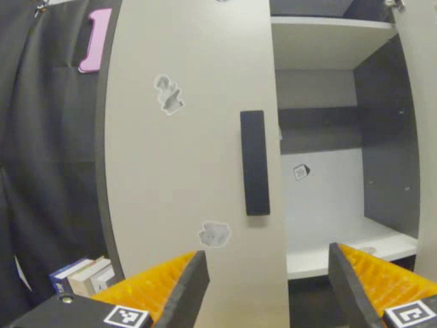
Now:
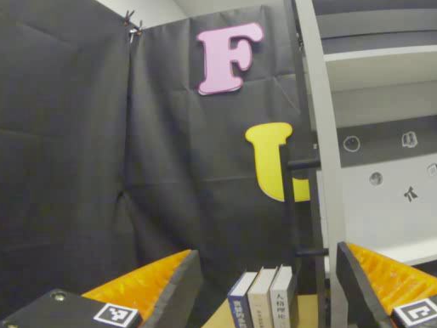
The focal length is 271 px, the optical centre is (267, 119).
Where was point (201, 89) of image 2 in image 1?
[81, 67]
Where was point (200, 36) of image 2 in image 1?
[92, 15]
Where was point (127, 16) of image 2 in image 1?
out of view
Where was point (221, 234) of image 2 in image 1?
[85, 221]
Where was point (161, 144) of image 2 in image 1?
[38, 121]
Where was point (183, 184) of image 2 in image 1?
[52, 165]
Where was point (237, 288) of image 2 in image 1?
[62, 273]
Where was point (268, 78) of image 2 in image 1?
hidden
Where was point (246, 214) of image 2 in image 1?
hidden
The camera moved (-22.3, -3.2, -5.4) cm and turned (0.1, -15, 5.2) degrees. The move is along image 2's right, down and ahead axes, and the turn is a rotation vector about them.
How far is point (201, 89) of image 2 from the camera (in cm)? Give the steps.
Same point in image 1: (81, 67)
Lens distortion: too large to triangulate
Estimated depth ≈ 106.5 cm
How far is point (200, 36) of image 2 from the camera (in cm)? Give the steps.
Same point in image 1: (92, 15)
Lens distortion: too large to triangulate
Estimated depth ≈ 110.7 cm
